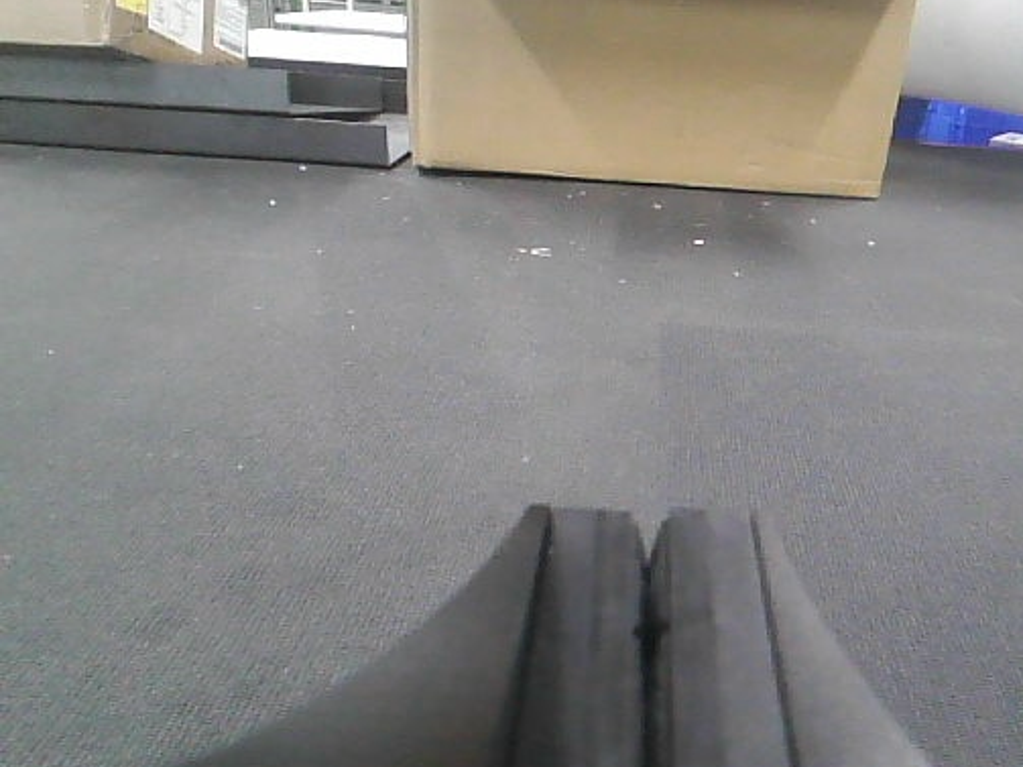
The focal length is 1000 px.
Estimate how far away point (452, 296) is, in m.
0.62
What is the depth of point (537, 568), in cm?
10.1
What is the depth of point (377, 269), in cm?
65.9
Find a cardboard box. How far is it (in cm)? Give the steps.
Location: (694, 51)
Endpoints: (412, 30), (903, 61)
Size in pixels = √((903 − 412)² + (61 − 30)²) = 492 px
Actual size ≈ 43.6 cm
Distance = focal length × actual size / size in pixels = 1000 × 43.6 / 492 = 88.6 cm
